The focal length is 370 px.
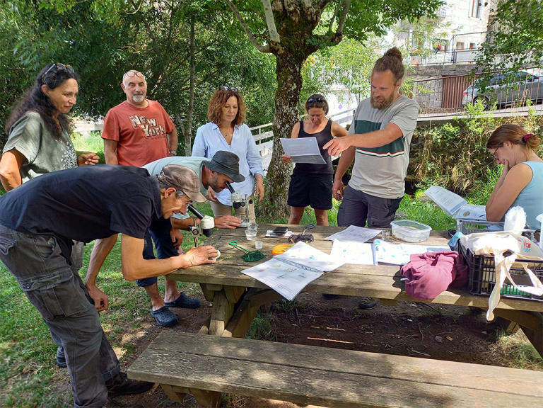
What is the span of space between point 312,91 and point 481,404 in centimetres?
1203

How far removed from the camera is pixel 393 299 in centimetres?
198

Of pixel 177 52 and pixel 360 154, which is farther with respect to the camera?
pixel 177 52

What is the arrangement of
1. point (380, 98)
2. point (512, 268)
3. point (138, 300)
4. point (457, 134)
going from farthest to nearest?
1. point (457, 134)
2. point (138, 300)
3. point (380, 98)
4. point (512, 268)

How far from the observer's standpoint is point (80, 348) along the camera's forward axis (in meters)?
1.95

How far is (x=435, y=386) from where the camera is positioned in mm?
1591

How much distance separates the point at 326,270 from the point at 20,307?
10.1ft

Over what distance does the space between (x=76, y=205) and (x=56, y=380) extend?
150 centimetres

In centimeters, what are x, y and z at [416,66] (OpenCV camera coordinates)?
(811, -768, 2053)

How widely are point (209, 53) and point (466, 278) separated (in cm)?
819

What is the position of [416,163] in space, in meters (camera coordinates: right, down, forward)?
(3.27, -0.92, 8.27)

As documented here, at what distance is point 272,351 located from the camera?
1.88 metres

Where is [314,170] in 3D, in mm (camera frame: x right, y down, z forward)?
(473, -372, 4051)

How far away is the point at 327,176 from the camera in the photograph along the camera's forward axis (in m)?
4.09

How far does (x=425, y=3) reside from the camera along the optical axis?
5.32 metres

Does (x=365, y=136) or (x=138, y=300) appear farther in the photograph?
(x=138, y=300)

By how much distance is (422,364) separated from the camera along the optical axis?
175cm

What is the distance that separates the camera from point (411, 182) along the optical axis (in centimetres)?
840

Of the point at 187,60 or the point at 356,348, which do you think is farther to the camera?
the point at 187,60

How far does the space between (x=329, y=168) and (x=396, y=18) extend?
334cm

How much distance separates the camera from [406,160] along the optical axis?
10.1 feet

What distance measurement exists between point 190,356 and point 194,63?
8.29 meters

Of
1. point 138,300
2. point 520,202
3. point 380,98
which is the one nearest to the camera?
point 520,202
